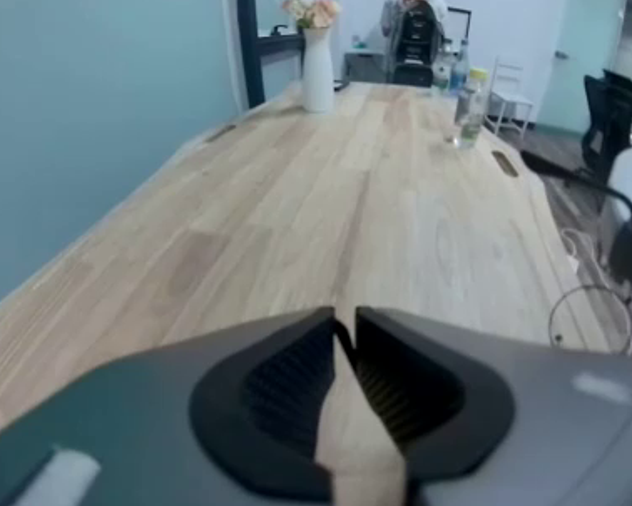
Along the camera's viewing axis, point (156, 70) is 67.8 centimeters out.
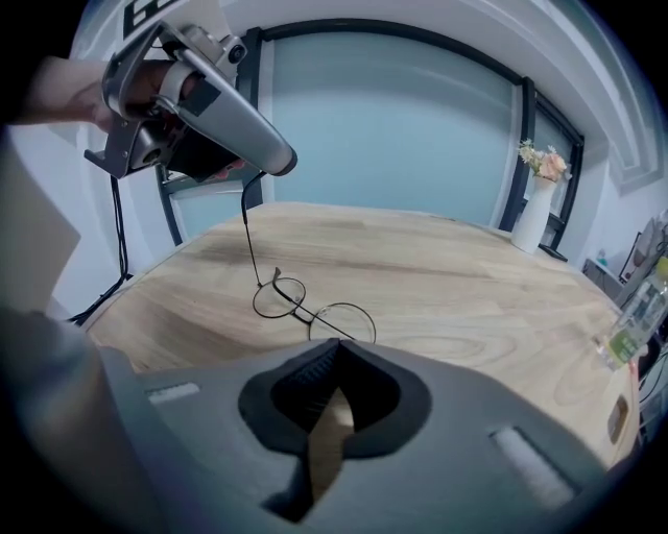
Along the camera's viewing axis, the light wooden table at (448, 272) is 20.3 centimeters out.
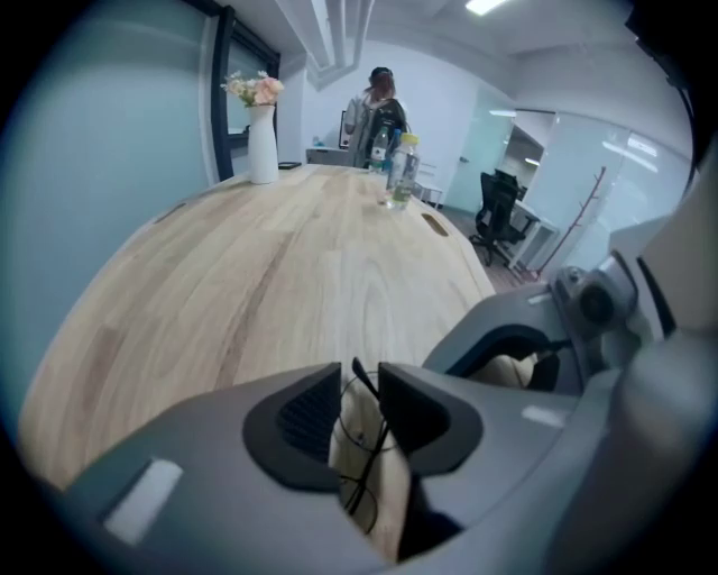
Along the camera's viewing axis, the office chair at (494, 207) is 153.2 centimeters out.
